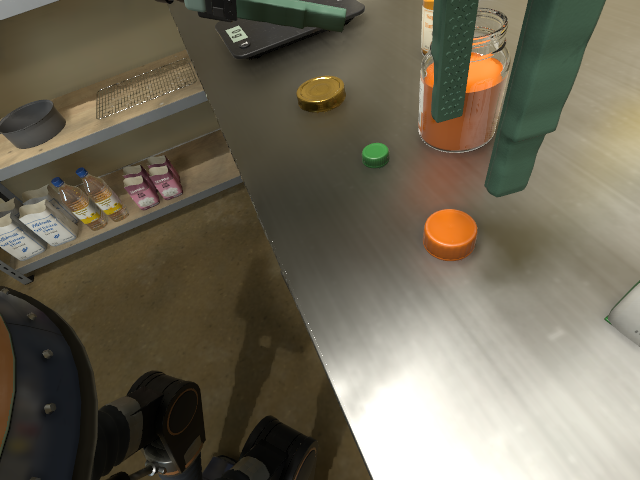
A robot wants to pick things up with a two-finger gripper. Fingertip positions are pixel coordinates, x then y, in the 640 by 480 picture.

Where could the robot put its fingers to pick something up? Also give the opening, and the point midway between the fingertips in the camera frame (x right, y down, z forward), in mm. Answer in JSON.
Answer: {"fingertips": [[289, 104], [353, 89]], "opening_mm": 80, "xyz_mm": [2, -176, 443]}

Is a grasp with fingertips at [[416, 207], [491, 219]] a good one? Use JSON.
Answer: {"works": false, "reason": "slips"}

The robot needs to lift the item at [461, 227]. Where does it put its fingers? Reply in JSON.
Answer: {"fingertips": [[409, 234], [489, 245]]}

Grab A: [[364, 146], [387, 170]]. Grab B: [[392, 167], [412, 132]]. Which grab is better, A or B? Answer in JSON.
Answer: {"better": "A", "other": "slips"}

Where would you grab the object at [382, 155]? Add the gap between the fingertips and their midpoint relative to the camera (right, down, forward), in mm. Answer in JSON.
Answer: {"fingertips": [[351, 145], [402, 171]], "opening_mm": 67, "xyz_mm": [55, -82, 357]}

